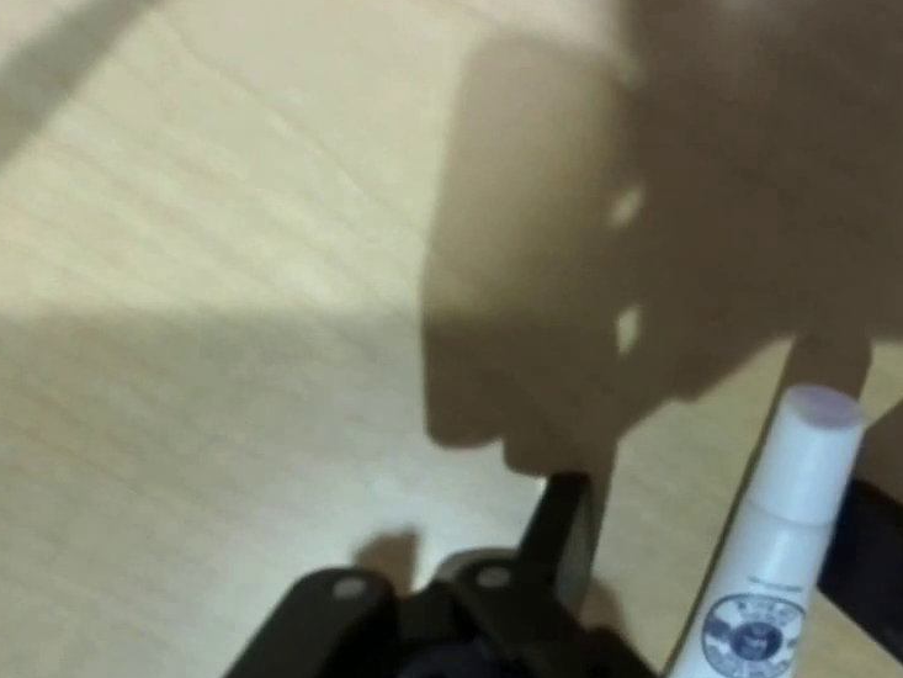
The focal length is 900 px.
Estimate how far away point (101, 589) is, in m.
0.17
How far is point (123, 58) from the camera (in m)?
0.14
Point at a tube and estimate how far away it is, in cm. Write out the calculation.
Location: (775, 560)
Edge pixels: (721, 540), (822, 568)
Apparent span = √((822 - 721)² + (568 - 540)²) = 105 px
Real span ≈ 1.7 cm
Distance from the camera = focal length × real span / apparent span = 900 × 1.7 / 105 = 14.6 cm
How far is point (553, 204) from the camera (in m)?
0.15
